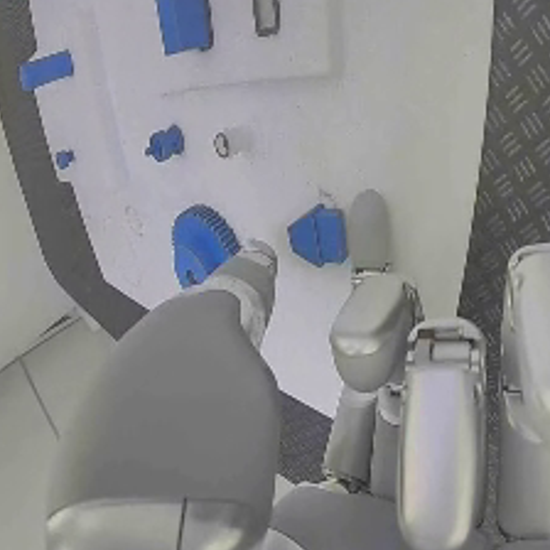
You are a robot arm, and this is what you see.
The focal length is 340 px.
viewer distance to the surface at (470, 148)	9cm
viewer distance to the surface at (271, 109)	14cm
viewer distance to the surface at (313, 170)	14cm
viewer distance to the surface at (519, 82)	8cm
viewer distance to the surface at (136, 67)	18cm
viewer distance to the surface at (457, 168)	10cm
